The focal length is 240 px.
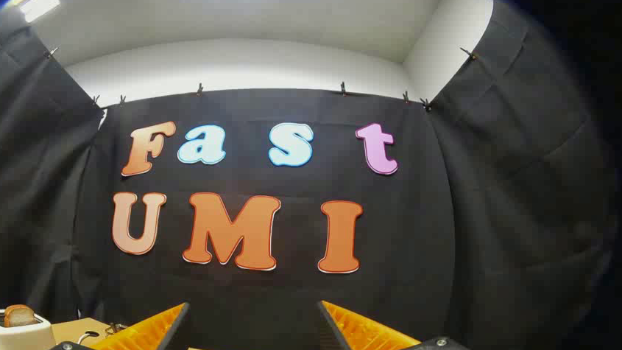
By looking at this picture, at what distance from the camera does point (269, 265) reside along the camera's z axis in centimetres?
78.8

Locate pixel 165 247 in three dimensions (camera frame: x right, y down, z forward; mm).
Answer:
(-569, 323, 786)

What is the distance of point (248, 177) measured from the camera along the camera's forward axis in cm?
92.1

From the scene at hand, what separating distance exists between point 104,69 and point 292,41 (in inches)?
67.84

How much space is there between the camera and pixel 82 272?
0.680 meters

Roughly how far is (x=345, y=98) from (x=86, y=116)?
4.877ft

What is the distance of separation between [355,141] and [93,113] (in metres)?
1.528

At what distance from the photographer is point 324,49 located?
5.609ft

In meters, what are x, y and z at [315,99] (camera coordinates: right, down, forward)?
(0.036, -0.411, 1.111)

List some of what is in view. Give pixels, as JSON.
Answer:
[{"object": "toaster", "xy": [14, 342]}]

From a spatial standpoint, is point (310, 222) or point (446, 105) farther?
point (446, 105)

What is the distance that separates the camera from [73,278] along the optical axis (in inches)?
24.89

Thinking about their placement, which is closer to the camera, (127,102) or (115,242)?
(115,242)

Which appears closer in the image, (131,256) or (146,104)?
(131,256)

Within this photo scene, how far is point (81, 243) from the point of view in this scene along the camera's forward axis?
73.7 cm

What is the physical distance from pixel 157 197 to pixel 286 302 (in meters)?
0.718

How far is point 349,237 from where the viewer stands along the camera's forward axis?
2.812 ft

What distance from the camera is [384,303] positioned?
0.764 meters
